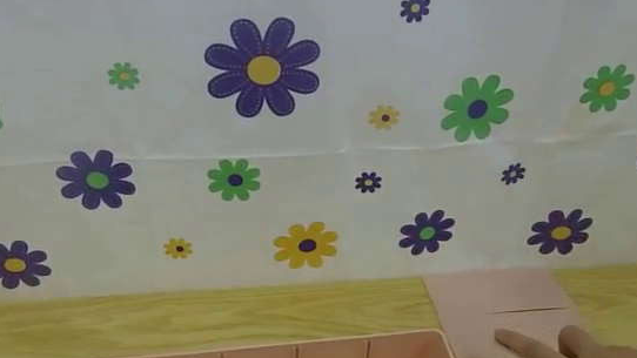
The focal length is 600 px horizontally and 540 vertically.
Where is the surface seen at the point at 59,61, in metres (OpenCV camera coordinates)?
(-0.217, -0.109, 0.508)

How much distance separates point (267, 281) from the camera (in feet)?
2.137

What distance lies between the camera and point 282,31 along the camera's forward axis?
514mm

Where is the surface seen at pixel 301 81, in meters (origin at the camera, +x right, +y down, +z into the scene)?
(-0.015, -0.094, 0.541)

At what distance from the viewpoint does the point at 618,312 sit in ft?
2.083

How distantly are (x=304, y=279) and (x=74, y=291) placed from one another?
25.0cm

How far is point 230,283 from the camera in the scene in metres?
0.648

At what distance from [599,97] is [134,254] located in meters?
0.494

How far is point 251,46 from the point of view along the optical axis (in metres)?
0.518

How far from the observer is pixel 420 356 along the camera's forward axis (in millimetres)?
510

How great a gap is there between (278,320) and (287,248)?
0.279 feet

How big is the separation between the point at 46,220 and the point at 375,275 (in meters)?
0.353

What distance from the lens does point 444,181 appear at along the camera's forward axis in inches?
24.74

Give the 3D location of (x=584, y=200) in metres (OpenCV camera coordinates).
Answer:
(0.290, 0.027, 0.662)

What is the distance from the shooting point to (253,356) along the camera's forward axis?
479 millimetres

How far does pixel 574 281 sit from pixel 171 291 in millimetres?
451

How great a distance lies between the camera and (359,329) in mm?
604
